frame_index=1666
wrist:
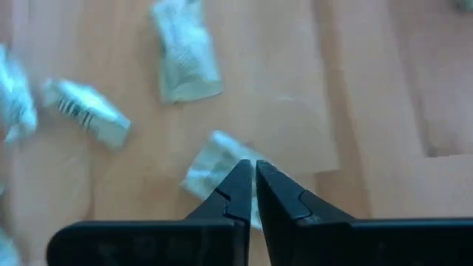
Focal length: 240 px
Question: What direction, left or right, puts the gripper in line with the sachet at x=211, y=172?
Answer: left

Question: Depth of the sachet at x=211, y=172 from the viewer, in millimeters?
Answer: 120

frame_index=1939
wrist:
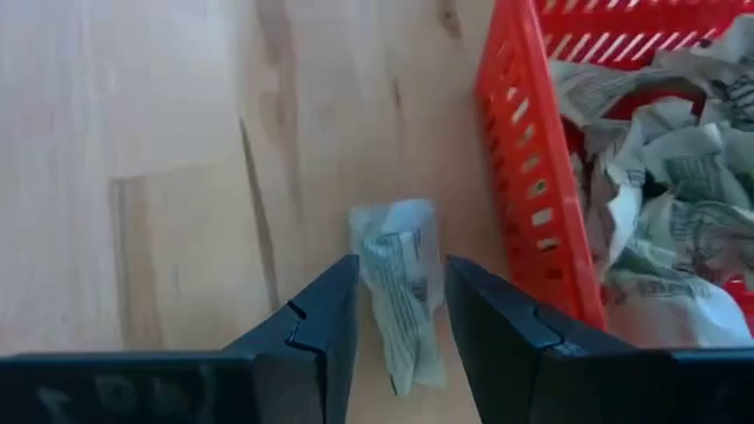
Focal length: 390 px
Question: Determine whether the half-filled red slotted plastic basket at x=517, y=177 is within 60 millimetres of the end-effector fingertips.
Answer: Yes.

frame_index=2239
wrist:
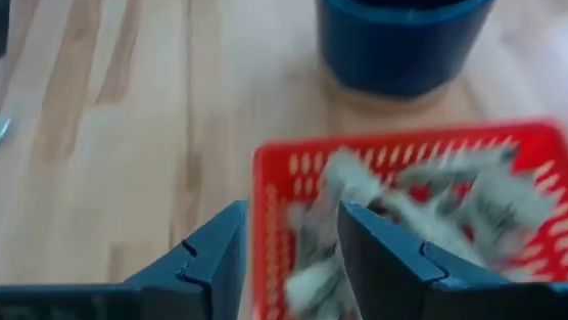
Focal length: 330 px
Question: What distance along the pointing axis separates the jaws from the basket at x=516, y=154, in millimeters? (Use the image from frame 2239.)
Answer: 65

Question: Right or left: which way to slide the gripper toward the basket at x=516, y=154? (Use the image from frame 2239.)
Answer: right

